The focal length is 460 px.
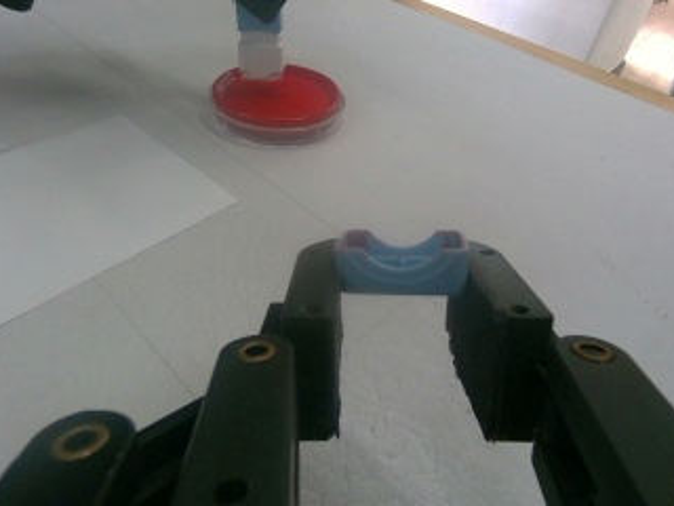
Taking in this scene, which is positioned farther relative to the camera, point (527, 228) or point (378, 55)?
point (378, 55)

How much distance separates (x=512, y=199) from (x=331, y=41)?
21.8cm

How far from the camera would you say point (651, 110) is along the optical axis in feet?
1.10

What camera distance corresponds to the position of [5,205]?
0.667ft

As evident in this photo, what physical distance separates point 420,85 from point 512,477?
26.9cm

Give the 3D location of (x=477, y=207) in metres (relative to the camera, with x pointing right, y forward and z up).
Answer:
(0.072, 0.231, 0.023)

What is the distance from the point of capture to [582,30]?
1.41 m

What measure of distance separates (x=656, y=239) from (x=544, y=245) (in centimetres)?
6.5

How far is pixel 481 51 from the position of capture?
384 mm

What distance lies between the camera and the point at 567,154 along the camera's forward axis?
0.28 metres

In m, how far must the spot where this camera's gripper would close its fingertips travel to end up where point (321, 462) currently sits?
0.06

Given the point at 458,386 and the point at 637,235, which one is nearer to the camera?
the point at 458,386

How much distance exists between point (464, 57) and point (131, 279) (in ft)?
1.03

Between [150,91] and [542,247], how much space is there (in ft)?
0.80

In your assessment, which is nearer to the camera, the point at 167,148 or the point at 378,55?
the point at 167,148

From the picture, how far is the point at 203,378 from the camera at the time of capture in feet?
0.50

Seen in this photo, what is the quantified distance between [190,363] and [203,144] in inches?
5.36

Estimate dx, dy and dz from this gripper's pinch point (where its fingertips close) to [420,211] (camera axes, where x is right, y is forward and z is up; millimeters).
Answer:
(28, 113, 27)

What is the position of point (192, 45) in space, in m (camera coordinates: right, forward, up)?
(-0.106, 0.340, 0.153)

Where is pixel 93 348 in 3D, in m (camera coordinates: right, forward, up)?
(-0.082, 0.157, -0.032)

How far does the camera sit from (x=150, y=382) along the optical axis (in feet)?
0.49

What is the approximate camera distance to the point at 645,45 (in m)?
2.27

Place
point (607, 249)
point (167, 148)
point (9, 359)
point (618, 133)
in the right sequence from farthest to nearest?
point (618, 133), point (167, 148), point (607, 249), point (9, 359)

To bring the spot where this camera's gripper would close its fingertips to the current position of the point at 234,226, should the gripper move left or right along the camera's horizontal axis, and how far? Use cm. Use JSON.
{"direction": "left", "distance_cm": 5.9}

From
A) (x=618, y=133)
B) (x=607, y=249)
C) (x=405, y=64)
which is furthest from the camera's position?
(x=405, y=64)

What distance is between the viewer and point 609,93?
34.8 centimetres

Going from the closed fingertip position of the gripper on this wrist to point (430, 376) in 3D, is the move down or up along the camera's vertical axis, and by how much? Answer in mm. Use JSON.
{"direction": "down", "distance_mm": 37}
